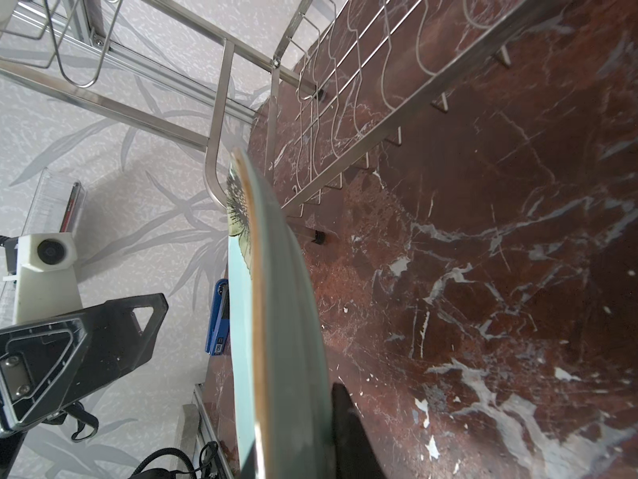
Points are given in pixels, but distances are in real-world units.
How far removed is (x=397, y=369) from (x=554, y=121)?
19.0 cm

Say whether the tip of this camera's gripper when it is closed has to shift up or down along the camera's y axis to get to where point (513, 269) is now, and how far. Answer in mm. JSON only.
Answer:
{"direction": "up", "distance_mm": 34}

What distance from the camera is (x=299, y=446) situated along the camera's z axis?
0.062m

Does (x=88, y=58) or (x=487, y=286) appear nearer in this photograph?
(x=487, y=286)

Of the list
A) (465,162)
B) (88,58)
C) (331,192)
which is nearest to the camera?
(465,162)

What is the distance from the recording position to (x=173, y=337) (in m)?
0.693

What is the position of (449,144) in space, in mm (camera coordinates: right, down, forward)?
(105, -72, 224)

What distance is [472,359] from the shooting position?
0.179m

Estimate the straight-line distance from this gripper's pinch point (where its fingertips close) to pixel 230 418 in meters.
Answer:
0.489

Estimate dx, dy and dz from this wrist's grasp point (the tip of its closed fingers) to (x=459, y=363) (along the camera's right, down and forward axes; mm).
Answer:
(99, 27, 91)

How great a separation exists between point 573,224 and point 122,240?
0.784 meters

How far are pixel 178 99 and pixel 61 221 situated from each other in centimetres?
40.3

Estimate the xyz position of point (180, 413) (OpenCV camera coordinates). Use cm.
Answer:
(-33.6, 39.3, 63.3)

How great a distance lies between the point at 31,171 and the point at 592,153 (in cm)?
86.2

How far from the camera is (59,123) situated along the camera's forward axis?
0.574m

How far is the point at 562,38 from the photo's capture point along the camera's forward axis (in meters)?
0.174

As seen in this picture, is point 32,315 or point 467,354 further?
point 32,315

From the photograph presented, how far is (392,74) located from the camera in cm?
29.8

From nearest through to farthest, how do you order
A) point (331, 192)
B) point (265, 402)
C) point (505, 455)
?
point (265, 402), point (505, 455), point (331, 192)

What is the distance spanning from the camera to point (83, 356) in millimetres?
179

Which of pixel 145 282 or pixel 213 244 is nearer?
pixel 145 282

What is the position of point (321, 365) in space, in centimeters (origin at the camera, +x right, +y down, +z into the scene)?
(0.1, 3.5, 7.9)

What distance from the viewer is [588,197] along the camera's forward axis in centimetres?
15.0

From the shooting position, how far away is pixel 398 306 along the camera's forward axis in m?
0.234

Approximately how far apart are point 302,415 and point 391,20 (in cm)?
38.4

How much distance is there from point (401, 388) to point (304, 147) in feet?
1.150

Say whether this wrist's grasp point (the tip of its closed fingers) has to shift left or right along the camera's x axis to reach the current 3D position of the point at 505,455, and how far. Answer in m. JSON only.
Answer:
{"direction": "right", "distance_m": 0.110}
